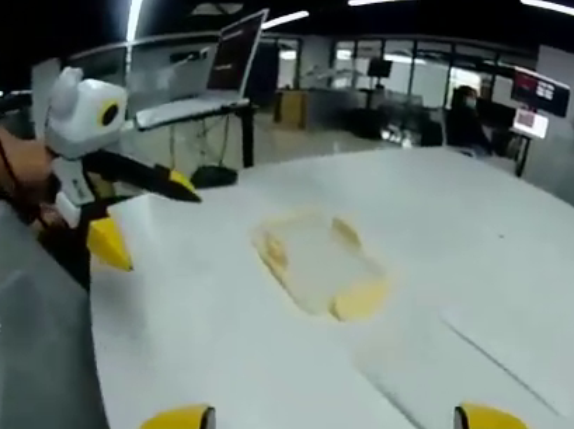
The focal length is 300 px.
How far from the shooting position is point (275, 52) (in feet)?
17.43

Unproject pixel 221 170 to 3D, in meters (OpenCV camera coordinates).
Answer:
(-0.137, -0.094, 0.604)

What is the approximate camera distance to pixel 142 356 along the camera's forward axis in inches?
8.79

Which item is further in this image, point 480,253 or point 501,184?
point 501,184

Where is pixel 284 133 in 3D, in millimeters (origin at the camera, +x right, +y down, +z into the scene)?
(-71, -1338, 4802)

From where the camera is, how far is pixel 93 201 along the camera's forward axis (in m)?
0.22

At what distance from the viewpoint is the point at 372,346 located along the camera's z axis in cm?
23.3

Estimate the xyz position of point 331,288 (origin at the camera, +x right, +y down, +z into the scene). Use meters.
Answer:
(0.047, 0.078, 0.305)

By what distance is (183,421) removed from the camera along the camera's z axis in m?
0.08

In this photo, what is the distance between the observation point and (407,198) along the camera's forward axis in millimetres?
543

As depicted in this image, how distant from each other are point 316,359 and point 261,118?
5818 mm

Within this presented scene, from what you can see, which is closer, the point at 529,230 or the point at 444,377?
the point at 444,377

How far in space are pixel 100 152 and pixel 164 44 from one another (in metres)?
6.17

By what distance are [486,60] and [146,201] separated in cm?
591.0

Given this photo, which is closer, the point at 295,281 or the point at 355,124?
the point at 295,281

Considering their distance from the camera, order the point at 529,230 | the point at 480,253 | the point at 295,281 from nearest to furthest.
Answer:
the point at 295,281 < the point at 480,253 < the point at 529,230

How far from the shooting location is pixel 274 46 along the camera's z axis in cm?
527.0

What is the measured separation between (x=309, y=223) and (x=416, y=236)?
0.527 ft

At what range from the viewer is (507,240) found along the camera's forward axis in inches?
16.13

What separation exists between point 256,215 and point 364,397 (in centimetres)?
32.7

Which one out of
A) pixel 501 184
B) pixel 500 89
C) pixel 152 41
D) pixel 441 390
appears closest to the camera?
pixel 441 390

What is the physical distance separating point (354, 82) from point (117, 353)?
19.443 ft

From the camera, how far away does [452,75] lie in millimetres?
4490
